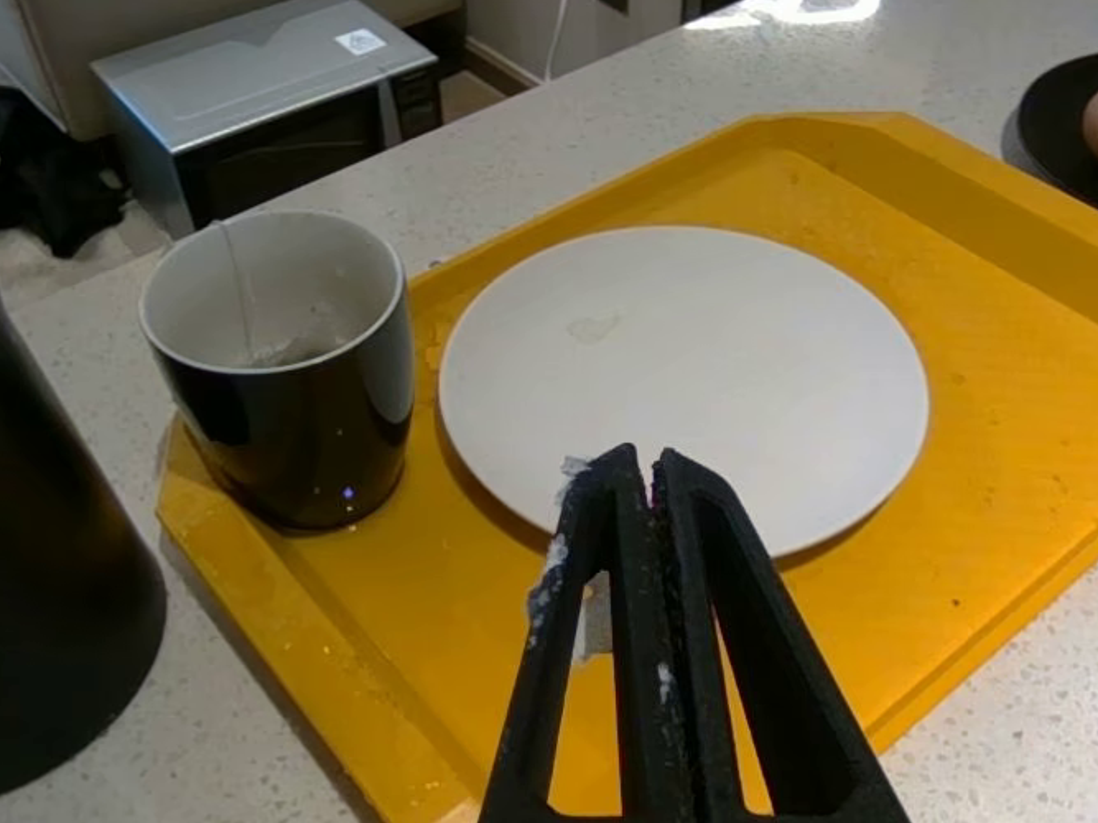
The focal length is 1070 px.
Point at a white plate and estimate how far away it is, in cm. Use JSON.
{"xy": [659, 336], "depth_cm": 48.8}
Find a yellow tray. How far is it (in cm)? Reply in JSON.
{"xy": [1092, 377], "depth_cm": 48.2}
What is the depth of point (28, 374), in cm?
31.7
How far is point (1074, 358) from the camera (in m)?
0.491
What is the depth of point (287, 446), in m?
0.377
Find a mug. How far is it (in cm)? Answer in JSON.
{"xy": [272, 311], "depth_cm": 41.8}
